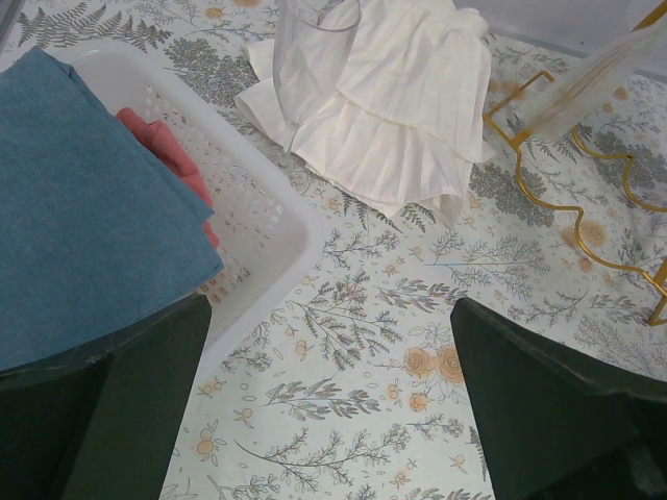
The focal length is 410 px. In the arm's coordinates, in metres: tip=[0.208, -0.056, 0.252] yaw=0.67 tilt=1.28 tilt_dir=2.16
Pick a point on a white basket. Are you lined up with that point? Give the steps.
White basket: at (272, 236)
Where the gripper would land if lowered vertically: (262, 376)
Gap right in the picture ~ -0.004 m
Gap up in the picture ~ 0.111 m
Picture right, in the arm's axes = (cos(yaw), sin(yaw)) = (cos(0.67), sin(0.67)) = (0.784, 0.621)
Picture up, in the arm's axes = (-sin(yaw), cos(yaw)) = (-0.621, 0.784)
Move = gap right * picture right + gap up * picture up = -0.004 * (0.784, 0.621) + 0.111 * (-0.621, 0.784) = (-0.072, 0.085) m
Target = tip + move = (0.208, -0.056) + (-0.072, 0.085) = (0.136, 0.029) m
Length of the move = sqrt((-0.072)**2 + 0.085**2) = 0.111 m
Lined up (within 0.02 m)? 0.111 >= 0.02, so no
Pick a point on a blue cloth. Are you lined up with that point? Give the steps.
Blue cloth: at (105, 245)
Where the gripper would land if lowered vertically: (262, 376)
Gap right in the picture ~ -0.126 m
Gap up in the picture ~ 0.079 m
Picture right, in the arm's axes = (cos(yaw), sin(yaw)) = (cos(0.67), sin(0.67)) = (0.784, 0.621)
Picture up, in the arm's axes = (-sin(yaw), cos(yaw)) = (-0.621, 0.784)
Move = gap right * picture right + gap up * picture up = -0.126 * (0.784, 0.621) + 0.079 * (-0.621, 0.784) = (-0.148, -0.016) m
Target = tip + move = (0.208, -0.056) + (-0.148, -0.016) = (0.060, -0.072) m
Length of the move = sqrt((-0.148)**2 + (-0.016)**2) = 0.149 m
Lined up (within 0.02 m)? 0.149 >= 0.02, so no
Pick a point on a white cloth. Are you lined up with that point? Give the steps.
White cloth: at (394, 140)
Where the gripper would land if lowered vertically: (262, 376)
Gap right in the picture ~ 0.127 m
Gap up in the picture ~ 0.258 m
Picture right, in the arm's axes = (cos(yaw), sin(yaw)) = (cos(0.67), sin(0.67)) = (0.784, 0.621)
Picture up, in the arm's axes = (-sin(yaw), cos(yaw)) = (-0.621, 0.784)
Move = gap right * picture right + gap up * picture up = 0.127 * (0.784, 0.621) + 0.258 * (-0.621, 0.784) = (-0.061, 0.281) m
Target = tip + move = (0.208, -0.056) + (-0.061, 0.281) = (0.147, 0.225) m
Length of the move = sqrt((-0.061)**2 + 0.281**2) = 0.288 m
Lined up (within 0.02 m)? 0.288 >= 0.02, so no
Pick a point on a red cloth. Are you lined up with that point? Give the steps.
Red cloth: at (156, 135)
Where the gripper would land if lowered vertically: (262, 376)
Gap right in the picture ~ -0.109 m
Gap up in the picture ~ 0.187 m
Picture right, in the arm's axes = (cos(yaw), sin(yaw)) = (cos(0.67), sin(0.67)) = (0.784, 0.621)
Picture up, in the arm's axes = (-sin(yaw), cos(yaw)) = (-0.621, 0.784)
Move = gap right * picture right + gap up * picture up = -0.109 * (0.784, 0.621) + 0.187 * (-0.621, 0.784) = (-0.202, 0.079) m
Target = tip + move = (0.208, -0.056) + (-0.202, 0.079) = (0.006, 0.023) m
Length of the move = sqrt((-0.202)**2 + 0.079**2) = 0.217 m
Lined up (within 0.02 m)? 0.217 >= 0.02, so no
